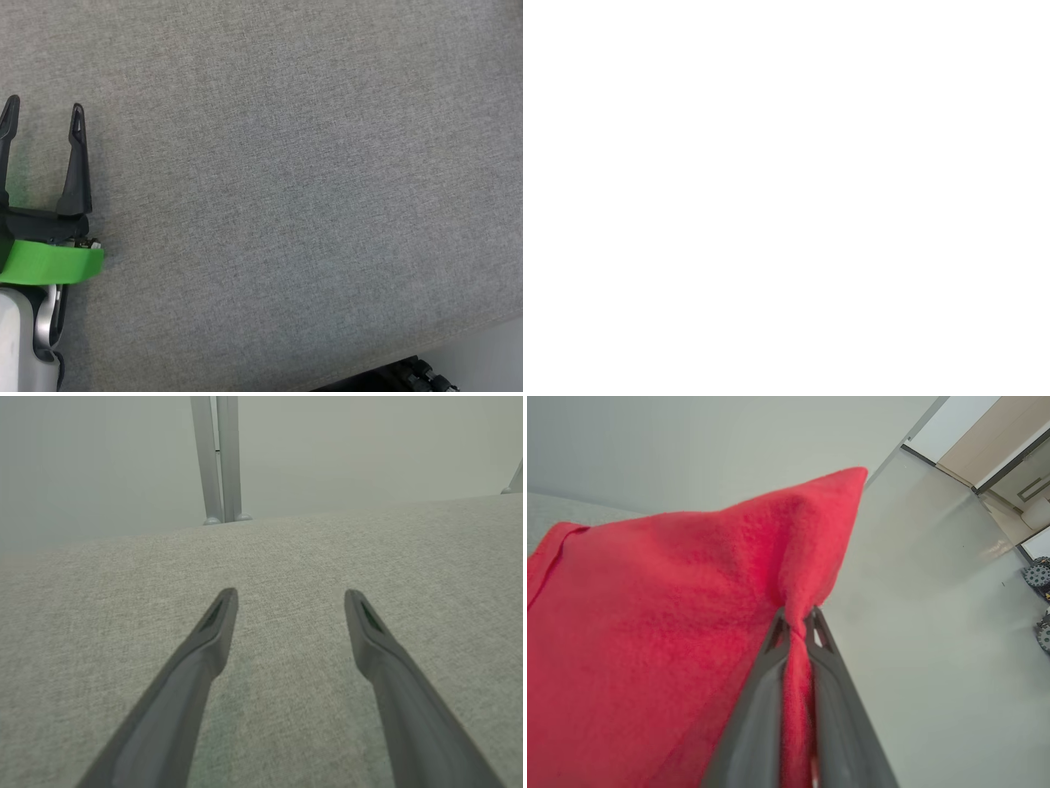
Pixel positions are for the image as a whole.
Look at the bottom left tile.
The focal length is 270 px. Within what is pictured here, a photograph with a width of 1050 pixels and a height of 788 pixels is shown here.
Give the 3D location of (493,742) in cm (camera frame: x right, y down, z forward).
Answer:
(8.6, 5.7, 9.1)

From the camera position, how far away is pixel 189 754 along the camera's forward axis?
0.068 m

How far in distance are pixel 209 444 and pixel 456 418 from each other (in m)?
0.608

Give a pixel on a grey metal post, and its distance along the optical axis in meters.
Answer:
[230, 460], 0.515 meters

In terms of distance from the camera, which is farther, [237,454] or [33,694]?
[237,454]

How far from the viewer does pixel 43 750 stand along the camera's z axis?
95 millimetres

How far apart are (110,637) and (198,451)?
45.4cm

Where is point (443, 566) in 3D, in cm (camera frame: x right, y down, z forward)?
(13.2, -1.8, 18.2)

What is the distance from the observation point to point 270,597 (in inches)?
6.18

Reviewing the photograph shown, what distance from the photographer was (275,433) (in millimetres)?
505

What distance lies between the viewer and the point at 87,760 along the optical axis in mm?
92

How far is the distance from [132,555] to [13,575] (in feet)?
0.248

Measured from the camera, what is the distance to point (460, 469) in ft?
2.267

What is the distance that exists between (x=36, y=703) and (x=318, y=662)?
0.116 meters

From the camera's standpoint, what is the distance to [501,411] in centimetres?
61.7

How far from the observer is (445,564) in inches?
7.26

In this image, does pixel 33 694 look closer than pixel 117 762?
No
